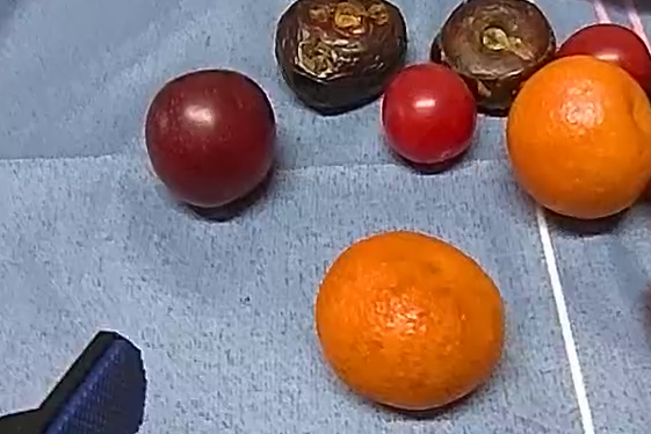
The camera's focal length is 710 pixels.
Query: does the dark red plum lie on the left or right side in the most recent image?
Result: left
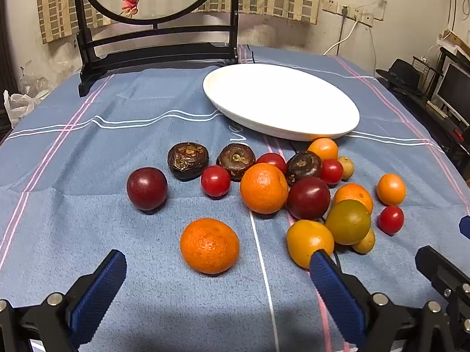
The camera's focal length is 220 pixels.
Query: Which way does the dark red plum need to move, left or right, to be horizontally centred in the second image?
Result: right
